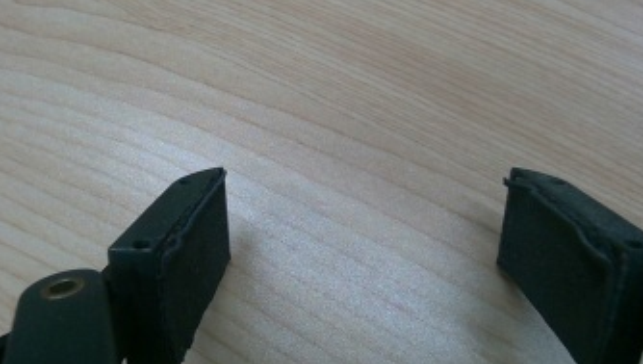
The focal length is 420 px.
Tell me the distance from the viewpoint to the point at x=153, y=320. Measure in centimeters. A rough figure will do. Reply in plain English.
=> The range from the camera to the point at x=153, y=320 is 6cm.
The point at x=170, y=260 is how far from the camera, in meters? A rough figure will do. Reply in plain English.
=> The camera sees the point at x=170, y=260 at a depth of 0.06m.
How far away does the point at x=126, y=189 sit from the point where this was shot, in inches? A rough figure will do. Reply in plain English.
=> The range from the camera to the point at x=126, y=189 is 5in.
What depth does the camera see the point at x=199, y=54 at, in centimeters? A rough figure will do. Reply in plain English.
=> The depth of the point at x=199, y=54 is 14cm.
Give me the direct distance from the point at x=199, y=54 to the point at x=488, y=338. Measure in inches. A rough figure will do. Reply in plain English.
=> The estimated distance from the point at x=488, y=338 to the point at x=199, y=54 is 5in.
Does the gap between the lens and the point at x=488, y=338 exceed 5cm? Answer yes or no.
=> yes
